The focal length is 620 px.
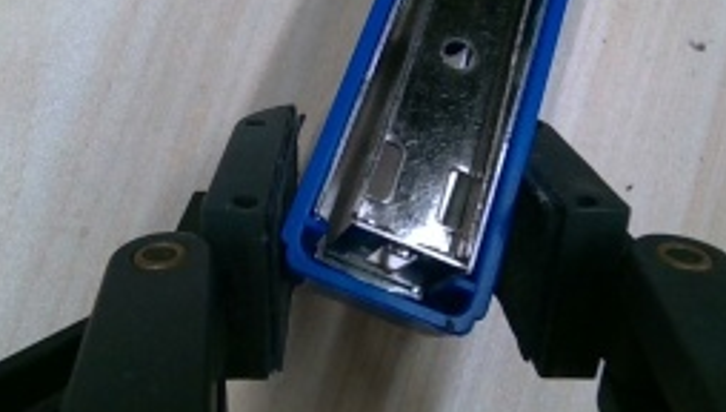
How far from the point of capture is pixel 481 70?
82 mm

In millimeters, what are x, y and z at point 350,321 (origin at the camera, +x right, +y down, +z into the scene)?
(-2, 21, 116)

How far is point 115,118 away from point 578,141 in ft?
0.30

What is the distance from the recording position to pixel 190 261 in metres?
0.07

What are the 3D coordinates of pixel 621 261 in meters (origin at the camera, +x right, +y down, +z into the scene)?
(0.032, 0.007, 0.077)

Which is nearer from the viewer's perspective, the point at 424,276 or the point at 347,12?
the point at 424,276

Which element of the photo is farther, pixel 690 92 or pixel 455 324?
pixel 690 92

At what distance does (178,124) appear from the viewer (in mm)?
116

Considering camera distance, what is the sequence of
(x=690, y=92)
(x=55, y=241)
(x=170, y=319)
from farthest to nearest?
(x=690, y=92), (x=55, y=241), (x=170, y=319)

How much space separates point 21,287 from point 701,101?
0.456ft

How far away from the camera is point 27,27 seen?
114mm

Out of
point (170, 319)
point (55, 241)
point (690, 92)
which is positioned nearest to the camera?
point (170, 319)

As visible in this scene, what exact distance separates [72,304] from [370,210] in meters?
0.06

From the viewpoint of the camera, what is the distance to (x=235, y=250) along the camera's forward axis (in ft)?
0.24

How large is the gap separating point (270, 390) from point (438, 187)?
0.06 m

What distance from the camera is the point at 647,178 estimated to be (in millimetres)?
128

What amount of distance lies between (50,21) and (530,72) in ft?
0.29

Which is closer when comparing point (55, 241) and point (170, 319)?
point (170, 319)

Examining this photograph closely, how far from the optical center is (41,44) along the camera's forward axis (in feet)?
0.37

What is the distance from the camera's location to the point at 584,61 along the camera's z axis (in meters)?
0.13

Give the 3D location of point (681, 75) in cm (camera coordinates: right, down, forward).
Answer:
(6.8, -2.8, 13.2)

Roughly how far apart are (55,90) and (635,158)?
0.12 metres

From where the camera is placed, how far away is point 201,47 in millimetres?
118
